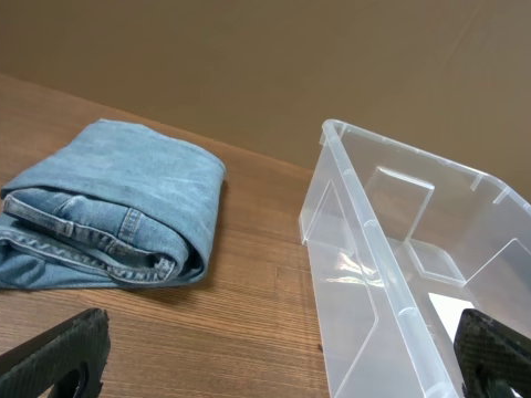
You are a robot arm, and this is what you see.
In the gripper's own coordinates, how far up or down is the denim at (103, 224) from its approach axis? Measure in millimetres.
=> down by 70
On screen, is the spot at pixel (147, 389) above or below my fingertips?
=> below
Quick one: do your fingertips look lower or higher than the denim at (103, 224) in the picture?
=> lower
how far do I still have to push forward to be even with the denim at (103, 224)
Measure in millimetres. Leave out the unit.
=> 173
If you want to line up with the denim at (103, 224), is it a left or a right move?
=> left
